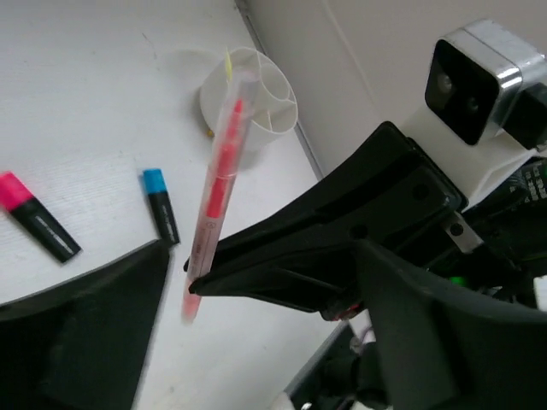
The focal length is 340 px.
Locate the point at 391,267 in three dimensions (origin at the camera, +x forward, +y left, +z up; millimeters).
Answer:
(107, -37, -19)

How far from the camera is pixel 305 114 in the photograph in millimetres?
781

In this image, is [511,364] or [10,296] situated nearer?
[511,364]

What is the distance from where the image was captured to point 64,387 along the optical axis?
0.078 metres

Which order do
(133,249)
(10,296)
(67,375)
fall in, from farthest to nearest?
(133,249), (10,296), (67,375)

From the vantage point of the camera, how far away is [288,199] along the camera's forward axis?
2.092ft

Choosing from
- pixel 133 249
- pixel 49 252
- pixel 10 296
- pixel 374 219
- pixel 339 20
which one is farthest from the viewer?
pixel 339 20

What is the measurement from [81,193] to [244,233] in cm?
30.7

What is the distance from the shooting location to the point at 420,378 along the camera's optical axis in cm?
8.7

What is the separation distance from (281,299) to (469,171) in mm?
114

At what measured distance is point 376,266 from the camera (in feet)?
0.404

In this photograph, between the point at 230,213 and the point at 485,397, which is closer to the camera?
the point at 485,397

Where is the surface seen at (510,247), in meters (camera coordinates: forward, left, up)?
(0.199, -0.141, -0.023)

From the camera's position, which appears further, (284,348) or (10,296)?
(284,348)

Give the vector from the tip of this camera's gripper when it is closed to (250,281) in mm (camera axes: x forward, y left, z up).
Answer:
(15, 6, -19)

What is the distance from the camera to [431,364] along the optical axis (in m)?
0.080

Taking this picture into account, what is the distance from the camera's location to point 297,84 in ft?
2.536

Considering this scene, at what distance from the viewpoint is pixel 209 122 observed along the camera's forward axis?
0.522 metres

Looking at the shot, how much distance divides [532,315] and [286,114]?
0.532 meters

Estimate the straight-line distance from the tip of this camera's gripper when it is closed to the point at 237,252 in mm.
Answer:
19

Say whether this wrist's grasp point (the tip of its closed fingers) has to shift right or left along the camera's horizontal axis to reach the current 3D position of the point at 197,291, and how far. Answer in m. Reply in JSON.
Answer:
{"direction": "left", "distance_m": 0.031}

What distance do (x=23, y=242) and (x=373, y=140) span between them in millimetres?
352

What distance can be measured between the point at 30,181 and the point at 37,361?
0.361 m

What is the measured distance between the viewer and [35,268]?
1.096ft

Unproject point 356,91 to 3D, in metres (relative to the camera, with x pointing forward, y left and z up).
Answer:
(0.702, -0.170, 0.249)

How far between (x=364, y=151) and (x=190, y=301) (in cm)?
11.8

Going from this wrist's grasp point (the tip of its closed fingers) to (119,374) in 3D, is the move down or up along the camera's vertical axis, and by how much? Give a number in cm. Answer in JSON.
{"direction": "down", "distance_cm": 3.5}
